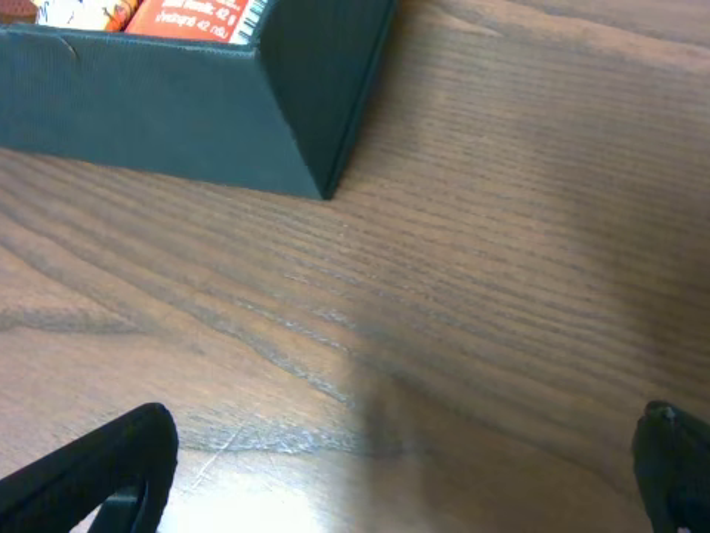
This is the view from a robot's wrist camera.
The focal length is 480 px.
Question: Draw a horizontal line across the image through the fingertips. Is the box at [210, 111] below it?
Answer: no

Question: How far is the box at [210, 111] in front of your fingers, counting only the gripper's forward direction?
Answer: roughly 0.088m

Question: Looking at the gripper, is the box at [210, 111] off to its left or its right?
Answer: left

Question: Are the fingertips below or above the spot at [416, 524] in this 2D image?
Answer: above

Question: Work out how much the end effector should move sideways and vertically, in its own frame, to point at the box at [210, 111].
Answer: left by 0.061m; up by 0.052m

